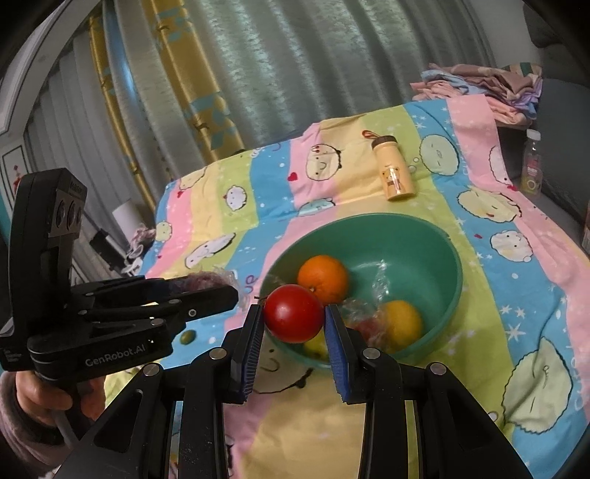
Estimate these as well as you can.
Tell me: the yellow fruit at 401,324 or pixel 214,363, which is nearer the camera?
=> Pixel 214,363.
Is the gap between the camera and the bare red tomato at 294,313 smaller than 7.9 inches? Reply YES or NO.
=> YES.
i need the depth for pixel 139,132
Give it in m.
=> 0.918 meters.
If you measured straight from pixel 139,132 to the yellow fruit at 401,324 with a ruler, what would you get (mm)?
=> 1399 millimeters.
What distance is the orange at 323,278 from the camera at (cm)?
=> 26.1 centimeters.
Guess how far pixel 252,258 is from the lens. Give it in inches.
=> 18.9 inches.
